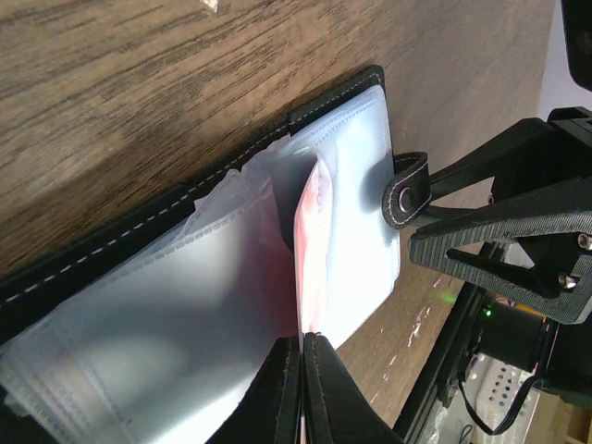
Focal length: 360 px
Give me the depth of pixel <93, 317>. Give it in centimeters. Format: JSON -> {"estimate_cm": 7.2}
Give me the depth of pixel <290, 100>. Give it in centimeters. Format: JSON -> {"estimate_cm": 11.1}
Give me the depth of pixel <150, 341>. Give it in centimeters. Format: JSON -> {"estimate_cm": 8.3}
